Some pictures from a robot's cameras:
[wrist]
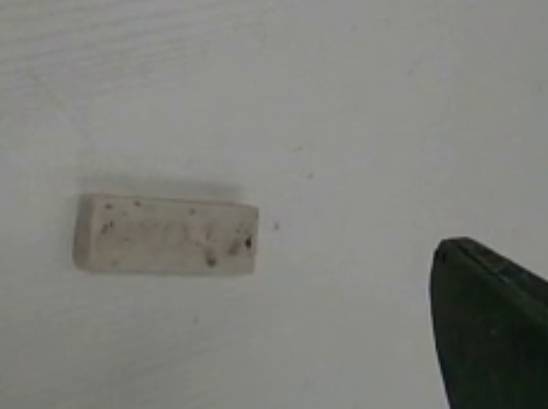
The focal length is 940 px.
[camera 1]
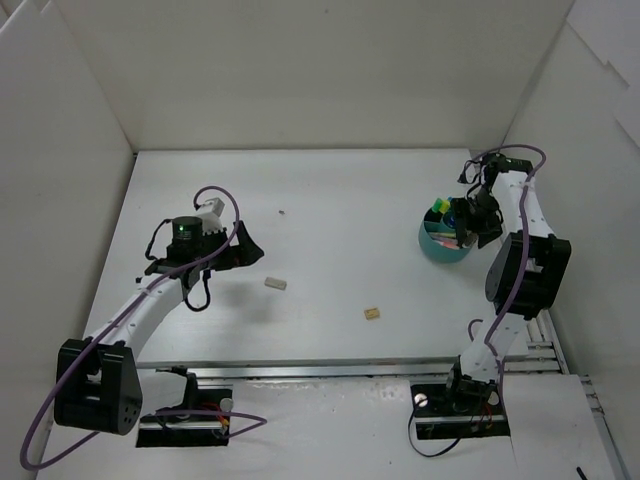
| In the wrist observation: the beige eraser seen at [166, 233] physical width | 2.2 cm |
